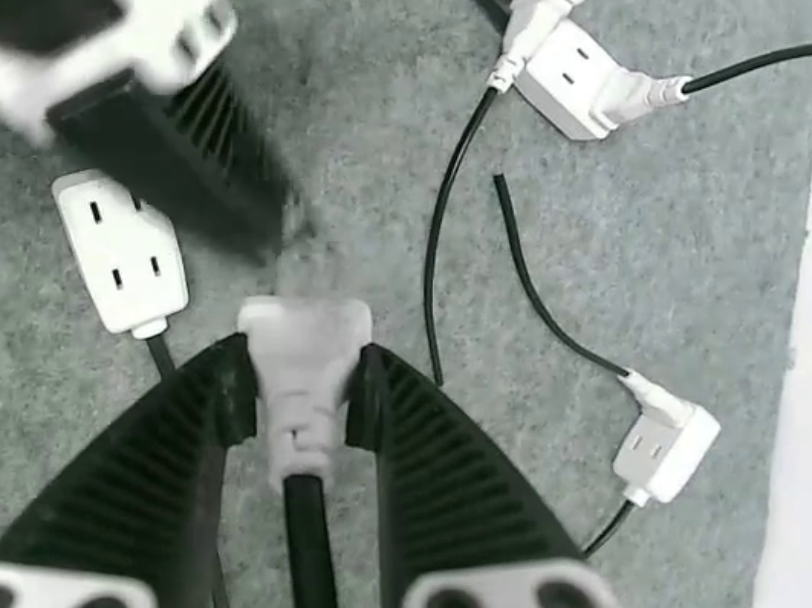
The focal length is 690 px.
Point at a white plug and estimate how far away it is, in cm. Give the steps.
Location: (675, 430)
Edge pixels: (624, 491), (675, 395)
Size in the image = √((675 - 624)² + (491 - 395)²) = 109 px
Physical size ≈ 5.6 cm
Depth = focal length · physical size / size in the image = 690 · 5.6 / 109 = 35.4 cm
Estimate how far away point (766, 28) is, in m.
0.35
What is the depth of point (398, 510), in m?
0.09
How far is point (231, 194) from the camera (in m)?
0.12
